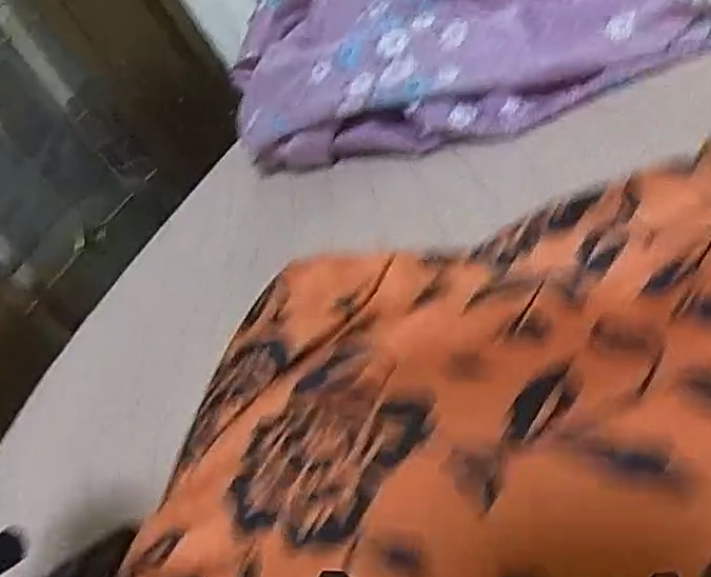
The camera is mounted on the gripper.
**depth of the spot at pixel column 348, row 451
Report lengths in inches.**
8.1 inches.

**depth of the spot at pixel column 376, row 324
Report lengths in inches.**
10.6 inches.

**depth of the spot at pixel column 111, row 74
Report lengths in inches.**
41.1 inches.

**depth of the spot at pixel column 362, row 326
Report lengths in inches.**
10.7 inches.

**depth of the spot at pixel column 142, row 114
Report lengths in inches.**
42.9 inches.

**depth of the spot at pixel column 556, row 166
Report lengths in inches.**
15.0 inches.

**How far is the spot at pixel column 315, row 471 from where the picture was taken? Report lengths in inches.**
8.2 inches.

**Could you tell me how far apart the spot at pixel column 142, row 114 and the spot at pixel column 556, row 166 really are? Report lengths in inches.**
35.5 inches.

